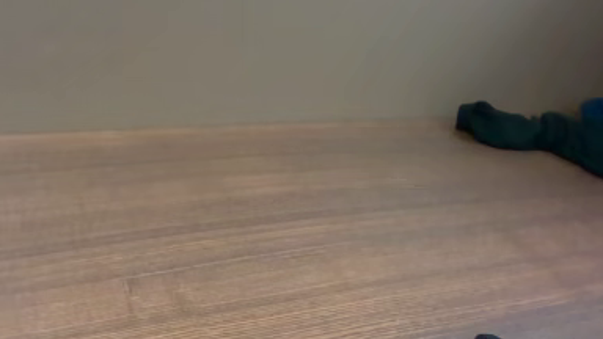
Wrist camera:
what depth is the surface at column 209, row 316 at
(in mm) around 349 mm
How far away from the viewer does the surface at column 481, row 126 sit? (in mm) around 754 mm
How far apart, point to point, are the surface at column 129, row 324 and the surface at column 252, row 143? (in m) around 0.329 m
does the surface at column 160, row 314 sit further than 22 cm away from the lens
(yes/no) yes
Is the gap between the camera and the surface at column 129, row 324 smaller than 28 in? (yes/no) yes
